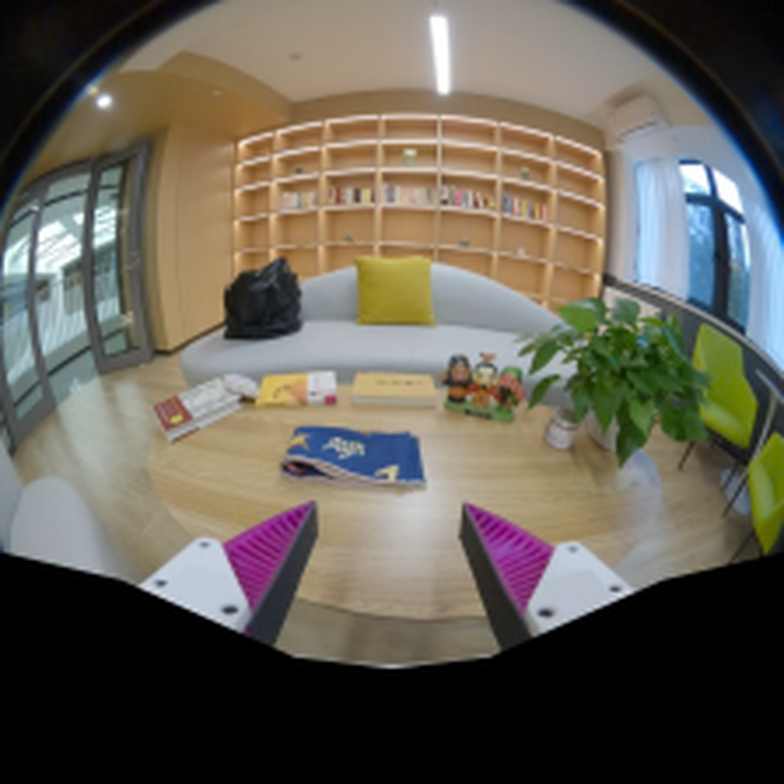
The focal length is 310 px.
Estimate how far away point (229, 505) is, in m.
0.42
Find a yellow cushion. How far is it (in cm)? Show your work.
Location: (386, 288)
Edges: (358, 290), (428, 290)
Apparent size = 428 - 358 = 70 px
Actual size ≈ 36.3 cm
Distance from the camera = focal length × actual size / apparent size = 310 × 36.3 / 70 = 160.8 cm
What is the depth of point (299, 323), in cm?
140.3
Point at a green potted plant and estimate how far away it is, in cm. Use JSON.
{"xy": [635, 372], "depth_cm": 41.1}
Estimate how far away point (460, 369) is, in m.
0.69
